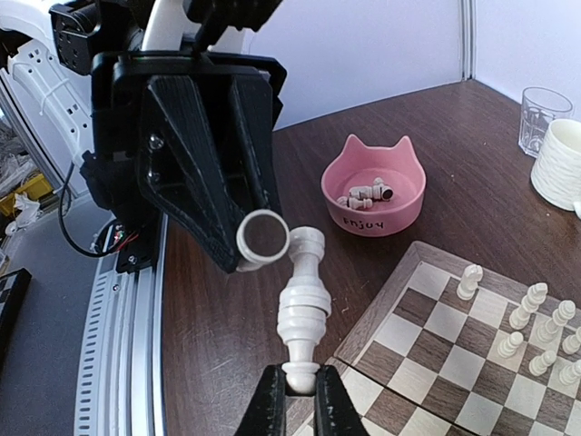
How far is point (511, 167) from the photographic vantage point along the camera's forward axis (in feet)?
1.213

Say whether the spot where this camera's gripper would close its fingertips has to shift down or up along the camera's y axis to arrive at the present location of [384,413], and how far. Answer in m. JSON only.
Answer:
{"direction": "down", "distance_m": 0.091}

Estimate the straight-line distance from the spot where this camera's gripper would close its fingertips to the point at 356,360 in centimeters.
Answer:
15.4

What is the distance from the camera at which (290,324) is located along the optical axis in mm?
89

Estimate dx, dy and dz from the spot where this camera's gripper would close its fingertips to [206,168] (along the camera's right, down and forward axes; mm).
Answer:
(-33, -71, 14)

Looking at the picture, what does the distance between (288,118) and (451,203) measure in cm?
39.4

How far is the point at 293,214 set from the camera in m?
0.401

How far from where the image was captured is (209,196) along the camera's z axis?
0.105 metres

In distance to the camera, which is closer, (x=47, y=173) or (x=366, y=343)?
(x=366, y=343)

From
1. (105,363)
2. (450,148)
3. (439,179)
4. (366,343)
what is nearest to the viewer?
(366,343)

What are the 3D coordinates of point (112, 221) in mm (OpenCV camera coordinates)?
(-328, 10, 487)

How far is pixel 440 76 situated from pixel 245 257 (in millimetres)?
755

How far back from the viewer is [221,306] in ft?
1.056

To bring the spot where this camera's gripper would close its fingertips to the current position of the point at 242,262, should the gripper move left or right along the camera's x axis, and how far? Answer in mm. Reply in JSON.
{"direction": "left", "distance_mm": 20}

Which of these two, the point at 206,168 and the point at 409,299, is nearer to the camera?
the point at 206,168

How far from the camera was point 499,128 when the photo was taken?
0.441 metres

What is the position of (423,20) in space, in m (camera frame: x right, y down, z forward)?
(0.286, -0.434, 0.551)

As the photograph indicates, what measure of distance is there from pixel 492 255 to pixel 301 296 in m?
0.286

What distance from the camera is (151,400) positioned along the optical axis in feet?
0.823

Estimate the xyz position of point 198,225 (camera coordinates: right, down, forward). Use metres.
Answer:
(-0.039, 0.004, 0.121)

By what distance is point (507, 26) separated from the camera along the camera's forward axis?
1.481 feet

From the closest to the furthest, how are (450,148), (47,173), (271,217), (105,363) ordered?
(271,217) < (105,363) < (450,148) < (47,173)

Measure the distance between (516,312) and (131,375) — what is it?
381 mm

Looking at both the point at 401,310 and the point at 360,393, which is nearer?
the point at 360,393

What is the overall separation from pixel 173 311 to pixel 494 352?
330 mm

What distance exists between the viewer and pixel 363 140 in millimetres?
492

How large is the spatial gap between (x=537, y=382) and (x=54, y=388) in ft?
1.686
